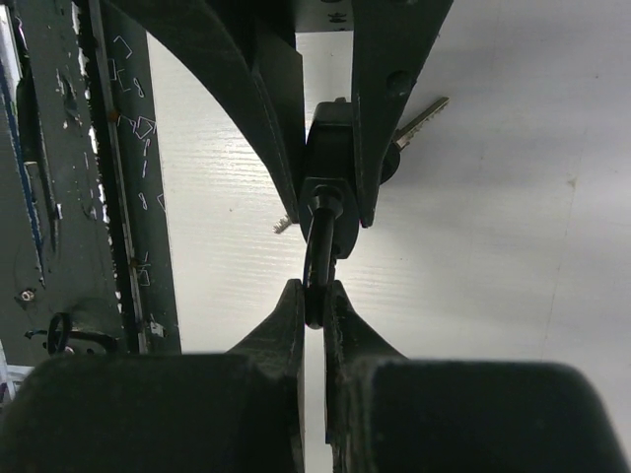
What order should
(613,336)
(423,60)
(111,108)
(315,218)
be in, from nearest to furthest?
1. (423,60)
2. (315,218)
3. (613,336)
4. (111,108)

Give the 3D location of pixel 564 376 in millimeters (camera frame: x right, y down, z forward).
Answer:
(22, 12, 34)

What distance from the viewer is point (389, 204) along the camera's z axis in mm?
221

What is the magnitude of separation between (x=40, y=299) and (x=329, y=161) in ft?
0.880

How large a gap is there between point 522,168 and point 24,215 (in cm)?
32.5

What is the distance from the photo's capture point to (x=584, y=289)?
212mm

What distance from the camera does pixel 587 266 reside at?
0.683 feet

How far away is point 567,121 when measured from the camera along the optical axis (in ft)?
0.626

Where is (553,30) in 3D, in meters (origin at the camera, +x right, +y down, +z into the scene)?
(0.112, -0.100, 0.181)

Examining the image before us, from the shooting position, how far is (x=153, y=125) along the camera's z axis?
0.256m

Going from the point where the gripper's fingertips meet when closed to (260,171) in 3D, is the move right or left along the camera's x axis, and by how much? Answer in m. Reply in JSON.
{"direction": "left", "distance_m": 0.034}

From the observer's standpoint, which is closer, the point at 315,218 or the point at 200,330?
the point at 315,218

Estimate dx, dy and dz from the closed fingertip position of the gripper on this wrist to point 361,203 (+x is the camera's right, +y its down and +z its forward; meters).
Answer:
(0.017, -0.033, 0.004)

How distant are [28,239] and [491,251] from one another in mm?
315

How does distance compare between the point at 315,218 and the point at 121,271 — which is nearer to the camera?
the point at 315,218

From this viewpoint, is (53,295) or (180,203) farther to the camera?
(53,295)

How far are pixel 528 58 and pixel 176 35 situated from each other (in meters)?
0.172

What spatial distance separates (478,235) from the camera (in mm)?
215

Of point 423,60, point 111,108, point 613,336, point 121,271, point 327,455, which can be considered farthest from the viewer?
point 121,271

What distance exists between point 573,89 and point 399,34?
148mm

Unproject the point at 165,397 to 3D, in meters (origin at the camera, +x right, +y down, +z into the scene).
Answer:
(-0.013, 0.013, 0.032)

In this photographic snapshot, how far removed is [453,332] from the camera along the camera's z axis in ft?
0.771

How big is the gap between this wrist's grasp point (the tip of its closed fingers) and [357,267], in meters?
0.090

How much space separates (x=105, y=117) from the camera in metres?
0.254

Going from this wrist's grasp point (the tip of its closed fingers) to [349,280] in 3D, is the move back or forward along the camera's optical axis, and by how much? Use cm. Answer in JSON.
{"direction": "forward", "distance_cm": 9.0}

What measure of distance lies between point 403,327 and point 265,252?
99 millimetres

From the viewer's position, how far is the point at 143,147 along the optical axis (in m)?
0.262
